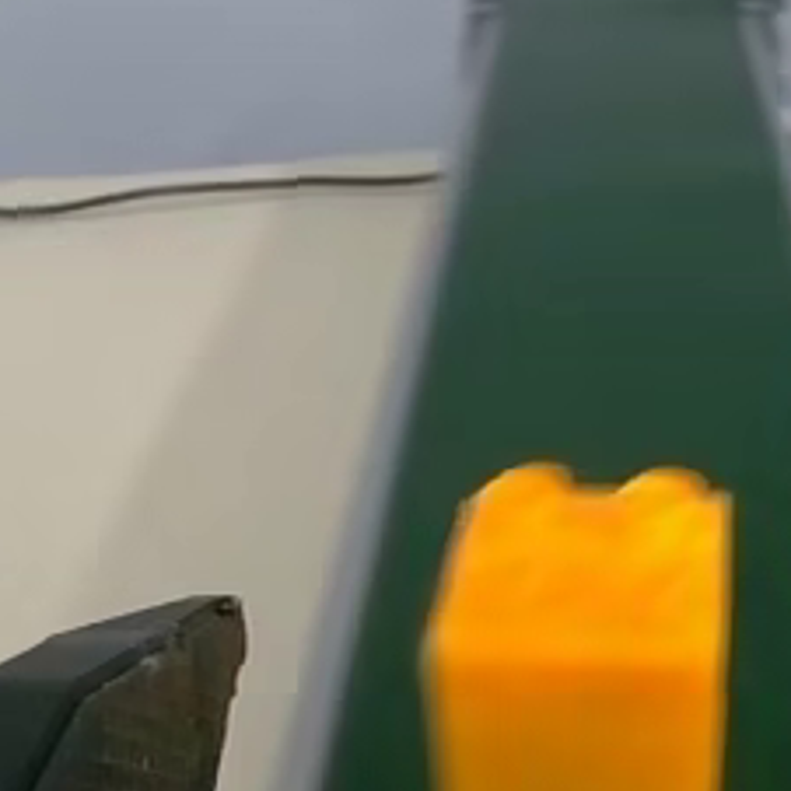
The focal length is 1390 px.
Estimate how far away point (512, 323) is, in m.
0.289
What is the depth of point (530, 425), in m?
0.254
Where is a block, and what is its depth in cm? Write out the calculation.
Pixel: (582, 680)
Opposite edges: (426, 676), (727, 688)
Size in pixels = √((727 − 426)² + (688 − 676)²) = 301 px
Real size ≈ 3.2 cm
Distance from the camera = focal length × real size ÷ size in pixels = 1390 × 3.2 ÷ 301 = 14.8 cm
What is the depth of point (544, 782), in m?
0.155
